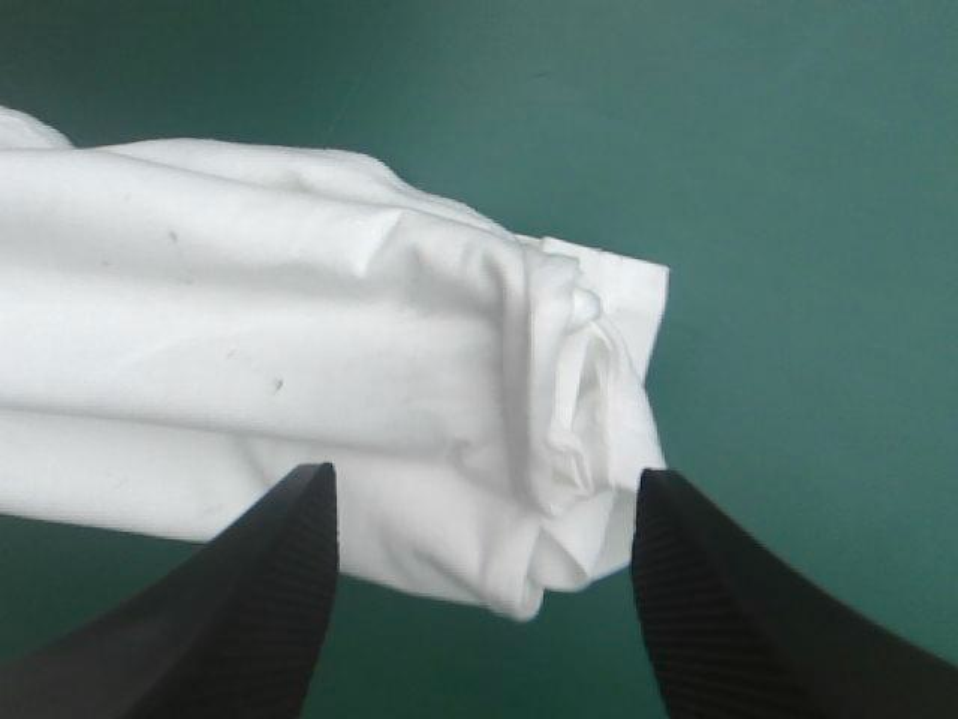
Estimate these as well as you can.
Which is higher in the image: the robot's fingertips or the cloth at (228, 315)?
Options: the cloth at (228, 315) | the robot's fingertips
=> the cloth at (228, 315)
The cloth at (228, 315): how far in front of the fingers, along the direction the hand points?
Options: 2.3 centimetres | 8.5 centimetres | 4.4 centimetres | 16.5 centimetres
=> 8.5 centimetres
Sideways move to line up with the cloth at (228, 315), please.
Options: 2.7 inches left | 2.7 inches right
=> 2.7 inches left
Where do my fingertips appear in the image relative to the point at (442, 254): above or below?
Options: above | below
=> below
